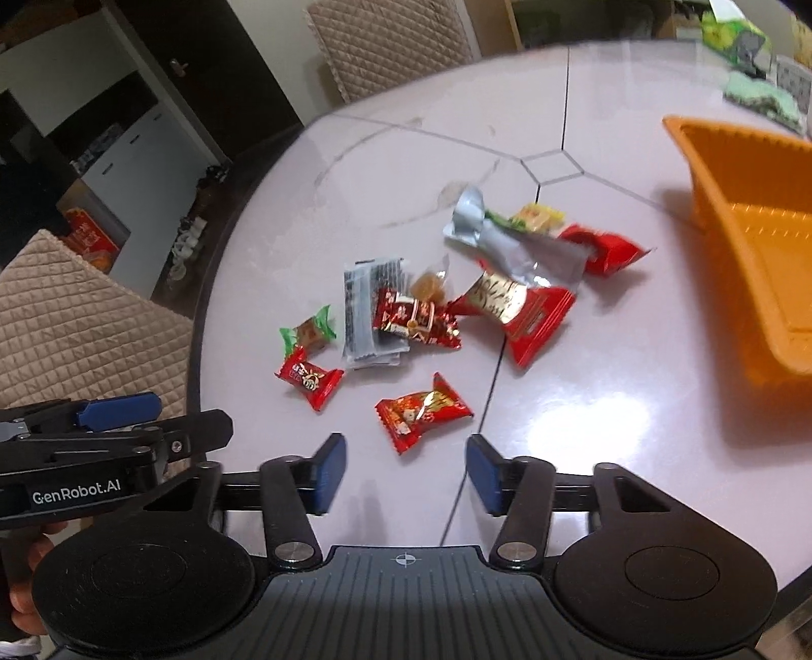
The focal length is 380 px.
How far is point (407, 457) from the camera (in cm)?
21.3
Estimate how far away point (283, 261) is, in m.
0.349
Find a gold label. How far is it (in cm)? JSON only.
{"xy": [500, 296], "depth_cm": 20.5}
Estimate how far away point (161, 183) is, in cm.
197.7
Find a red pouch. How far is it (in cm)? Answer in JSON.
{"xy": [407, 416], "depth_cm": 20.2}
